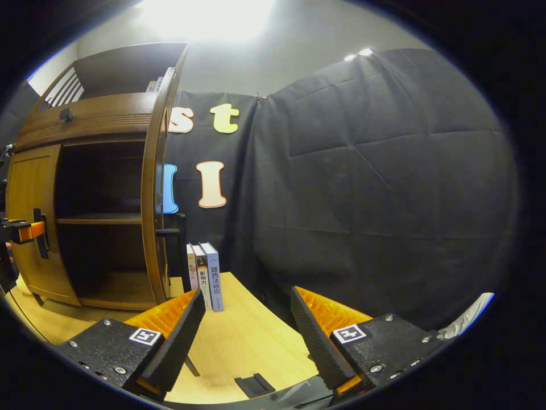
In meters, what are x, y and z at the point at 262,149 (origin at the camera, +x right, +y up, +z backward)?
(-0.057, 0.383, -1.065)

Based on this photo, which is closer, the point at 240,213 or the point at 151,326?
the point at 151,326

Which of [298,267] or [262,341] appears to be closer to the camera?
[262,341]

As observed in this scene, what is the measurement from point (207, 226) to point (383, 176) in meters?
1.02

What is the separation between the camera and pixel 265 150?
105.2cm

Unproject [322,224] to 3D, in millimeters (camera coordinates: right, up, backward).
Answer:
(201, -86, -717)

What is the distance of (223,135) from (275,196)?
0.65 metres

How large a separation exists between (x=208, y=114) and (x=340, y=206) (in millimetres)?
1113

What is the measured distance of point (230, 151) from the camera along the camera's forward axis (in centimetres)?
117.5

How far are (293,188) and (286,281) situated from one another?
0.50 m

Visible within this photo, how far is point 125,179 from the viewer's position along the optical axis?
507mm

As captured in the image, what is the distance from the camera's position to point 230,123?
117.4 centimetres

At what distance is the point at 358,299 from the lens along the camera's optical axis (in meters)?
0.55

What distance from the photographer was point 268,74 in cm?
134.1

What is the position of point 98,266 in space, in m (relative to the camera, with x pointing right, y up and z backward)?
(-0.701, -0.287, -0.448)

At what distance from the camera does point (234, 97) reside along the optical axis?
1194mm

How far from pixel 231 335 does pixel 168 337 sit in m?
0.48

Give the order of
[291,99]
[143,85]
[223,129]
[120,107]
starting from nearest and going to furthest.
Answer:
[120,107]
[143,85]
[291,99]
[223,129]

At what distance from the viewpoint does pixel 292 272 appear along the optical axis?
2.557ft

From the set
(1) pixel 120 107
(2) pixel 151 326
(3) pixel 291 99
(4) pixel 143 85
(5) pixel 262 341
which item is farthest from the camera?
(3) pixel 291 99

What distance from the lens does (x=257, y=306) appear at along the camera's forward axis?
55.7cm

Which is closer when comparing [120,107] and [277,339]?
[120,107]

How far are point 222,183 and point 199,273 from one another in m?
0.78
